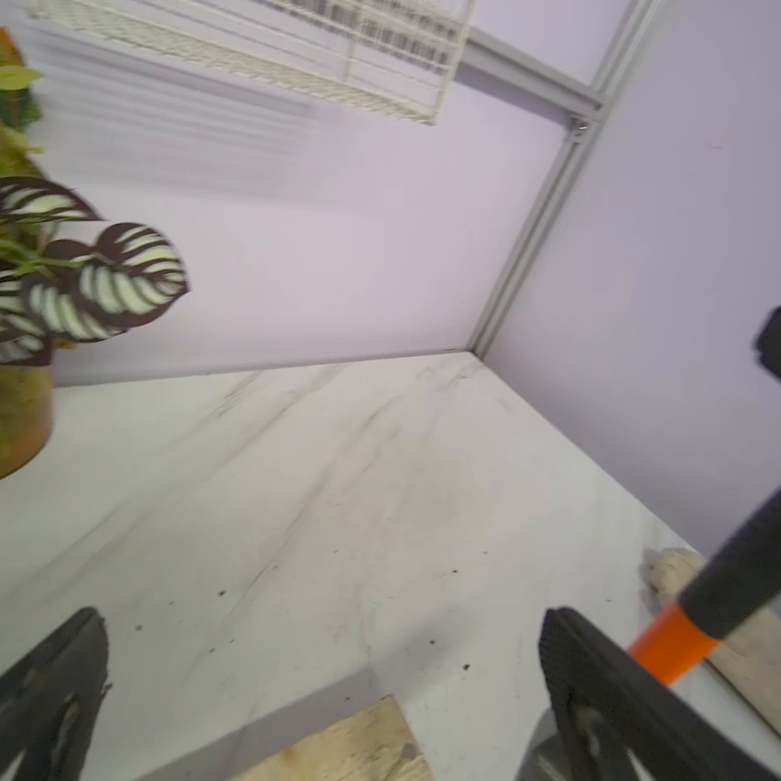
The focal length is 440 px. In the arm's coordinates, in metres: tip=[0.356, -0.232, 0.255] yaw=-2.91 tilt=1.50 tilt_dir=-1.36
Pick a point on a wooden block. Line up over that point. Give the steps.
Wooden block: pixel (356, 750)
Spot straight below the gripper: below the picture
Offset right in the picture ≈ 0.071 m
Offset up in the picture ≈ 0.059 m
Picture right, in the arm's axes = (cos(yaw), sin(yaw)) = (cos(-2.91), sin(-2.91)) = (-0.973, -0.230)
Picture up, in the arm's axes = (-sin(yaw), cos(yaw)) = (0.230, -0.973)
Move = offset right × picture right + offset up × picture up = 0.071 × (-0.973, -0.230) + 0.059 × (0.230, -0.973) = (-0.056, -0.074) m
Goal = tip + move = (0.356, -0.232) + (-0.056, -0.074) = (0.300, -0.306) m
Length of the move = √((-0.056)² + (-0.074)²) = 0.093 m
Lined up before the move (within 0.02 m)? 0.093 ≥ 0.02, so no
